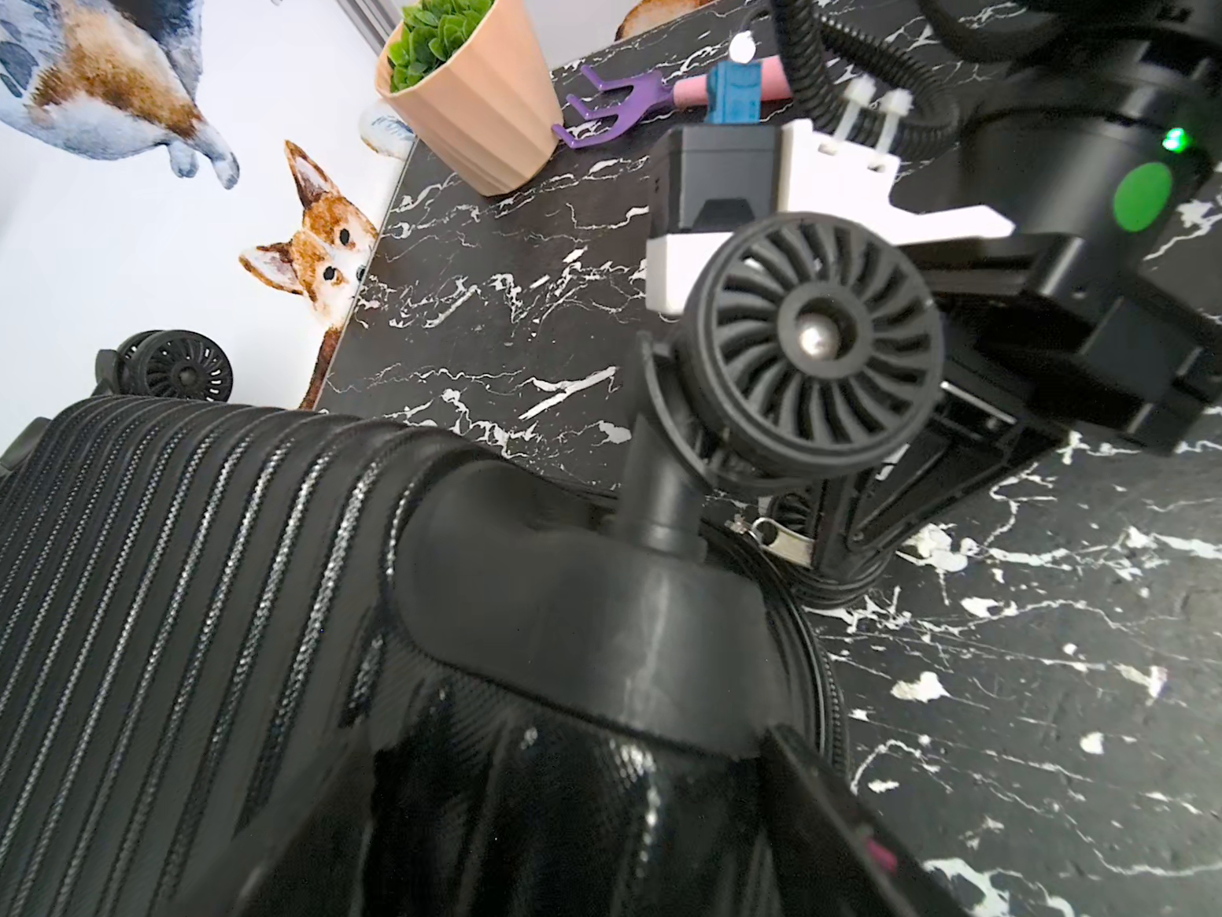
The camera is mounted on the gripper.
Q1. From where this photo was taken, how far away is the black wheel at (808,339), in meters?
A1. Roughly 0.099m.

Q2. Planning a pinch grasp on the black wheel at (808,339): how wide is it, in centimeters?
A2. Something like 4.8cm.

